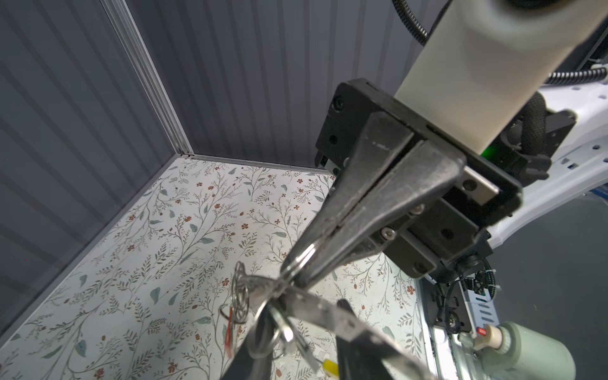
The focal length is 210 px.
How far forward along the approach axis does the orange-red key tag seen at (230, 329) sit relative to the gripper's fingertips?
6.3 in
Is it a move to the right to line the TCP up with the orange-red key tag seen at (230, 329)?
No
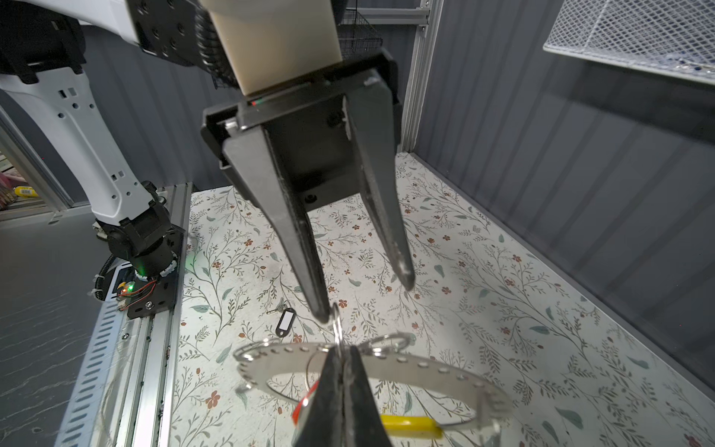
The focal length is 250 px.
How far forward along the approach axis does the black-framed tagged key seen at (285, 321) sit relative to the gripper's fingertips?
9.7 in
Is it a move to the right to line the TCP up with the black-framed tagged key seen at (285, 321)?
No
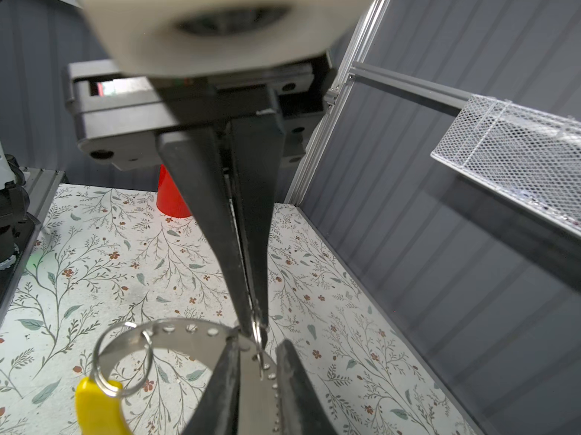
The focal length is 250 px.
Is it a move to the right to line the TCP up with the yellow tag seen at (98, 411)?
No
